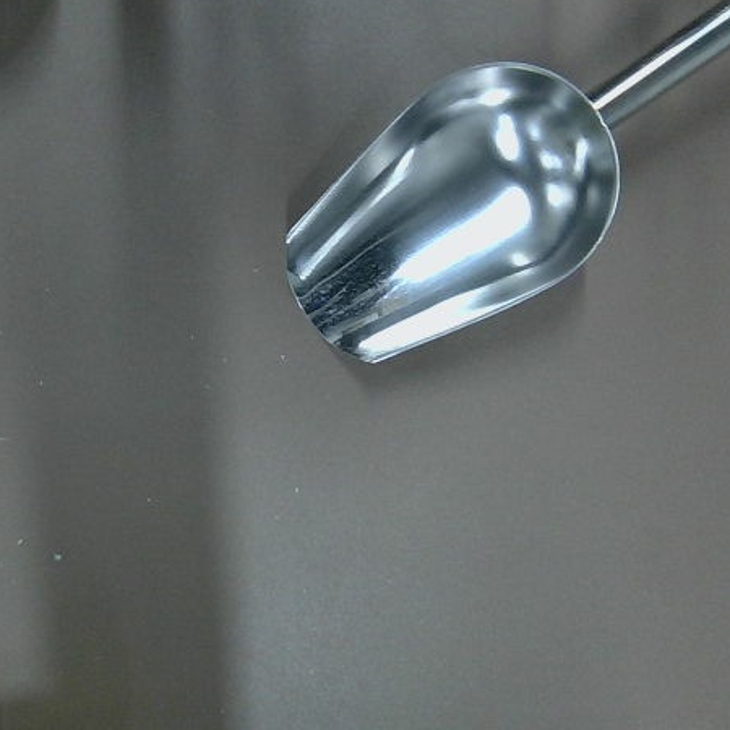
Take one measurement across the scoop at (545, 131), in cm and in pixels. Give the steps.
Actual size ≈ 8.1 cm
Edges: (494, 63), (611, 219)
Size in pixels = √((611 - 494)² + (219 - 63)²) = 195 px
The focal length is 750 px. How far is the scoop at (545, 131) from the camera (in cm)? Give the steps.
Distance from the camera = focal length × actual size / size in pixels = 750 × 8.1 / 195 = 31.2 cm
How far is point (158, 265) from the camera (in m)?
0.35
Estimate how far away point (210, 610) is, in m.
0.35
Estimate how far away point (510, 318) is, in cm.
35.1
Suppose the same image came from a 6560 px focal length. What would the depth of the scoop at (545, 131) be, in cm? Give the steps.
Distance from the camera = focal length × actual size / size in pixels = 6560 × 8.1 / 195 = 272.5 cm
